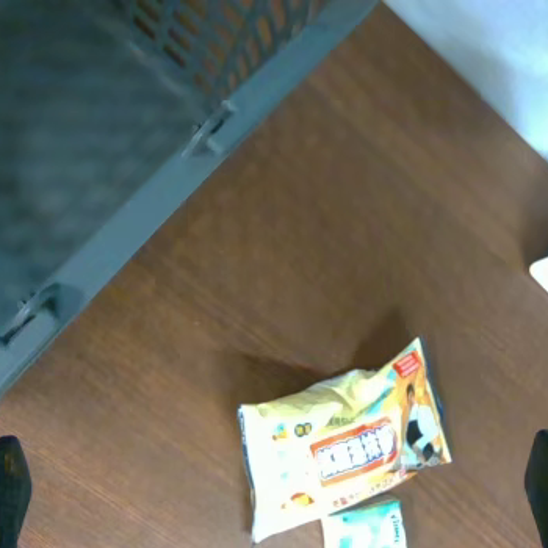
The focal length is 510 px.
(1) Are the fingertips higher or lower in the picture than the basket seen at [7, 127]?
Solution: lower
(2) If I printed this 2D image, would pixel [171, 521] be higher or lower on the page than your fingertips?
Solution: lower
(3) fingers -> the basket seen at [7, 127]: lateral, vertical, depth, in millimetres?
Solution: 234 to the left / 2 up / 371 forward
